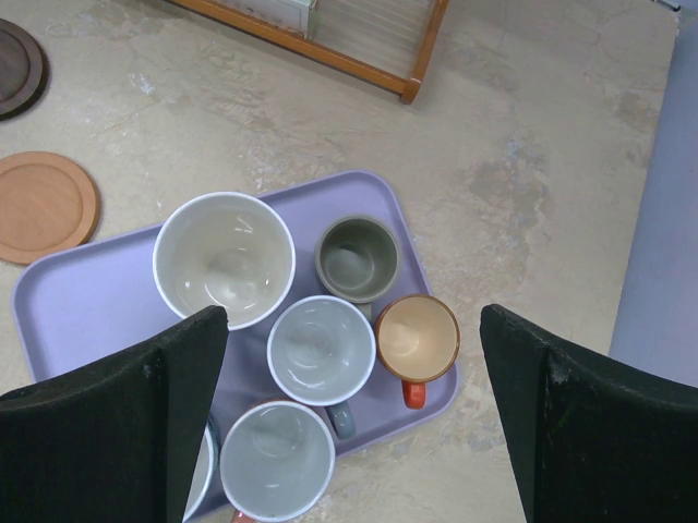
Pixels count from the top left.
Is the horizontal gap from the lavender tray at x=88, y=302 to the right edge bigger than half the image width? Yes
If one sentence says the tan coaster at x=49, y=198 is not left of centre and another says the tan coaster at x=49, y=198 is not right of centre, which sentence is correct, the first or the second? The second
